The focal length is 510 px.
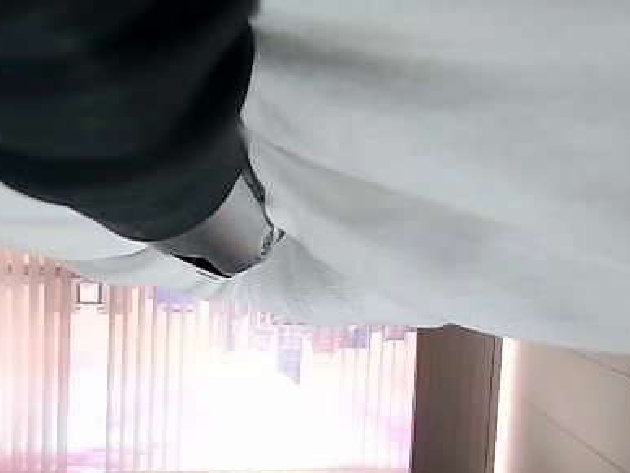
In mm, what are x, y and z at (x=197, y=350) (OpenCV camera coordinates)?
(-384, 371, 1639)

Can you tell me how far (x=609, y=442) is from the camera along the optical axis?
1.293 m

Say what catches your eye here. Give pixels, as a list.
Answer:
- white cloth (559, 121)

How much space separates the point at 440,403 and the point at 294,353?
20.60 inches

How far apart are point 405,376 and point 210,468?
0.722 metres

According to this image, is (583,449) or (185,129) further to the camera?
(583,449)

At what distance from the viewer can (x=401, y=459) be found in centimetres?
175.6

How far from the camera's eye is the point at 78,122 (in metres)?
0.078

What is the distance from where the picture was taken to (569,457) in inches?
55.78

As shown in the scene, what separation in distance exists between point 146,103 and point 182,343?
5.398 ft

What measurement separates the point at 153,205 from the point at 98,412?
1729 millimetres

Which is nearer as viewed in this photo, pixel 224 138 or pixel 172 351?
pixel 224 138

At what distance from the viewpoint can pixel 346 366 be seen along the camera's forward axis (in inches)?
67.65

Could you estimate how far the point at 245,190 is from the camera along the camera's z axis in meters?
0.117

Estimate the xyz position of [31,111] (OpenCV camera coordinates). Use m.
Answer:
(-0.042, -0.018, 0.075)

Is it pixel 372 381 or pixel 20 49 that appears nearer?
pixel 20 49

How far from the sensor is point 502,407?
171.8 cm

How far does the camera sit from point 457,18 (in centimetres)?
7.9
